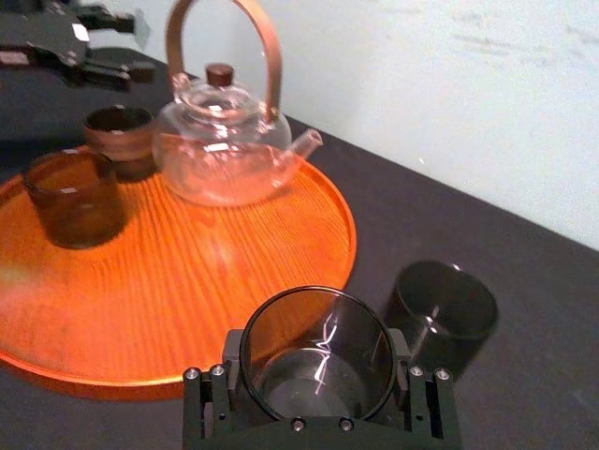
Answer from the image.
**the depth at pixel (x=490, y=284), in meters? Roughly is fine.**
about 0.33 m

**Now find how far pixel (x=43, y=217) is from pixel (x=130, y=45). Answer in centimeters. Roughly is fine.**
about 67 cm

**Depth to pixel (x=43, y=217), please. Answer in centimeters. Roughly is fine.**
about 29 cm

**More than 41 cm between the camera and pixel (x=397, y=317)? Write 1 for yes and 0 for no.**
0

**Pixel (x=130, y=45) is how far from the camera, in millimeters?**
about 807 mm

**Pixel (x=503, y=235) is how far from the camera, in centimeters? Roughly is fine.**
about 39 cm

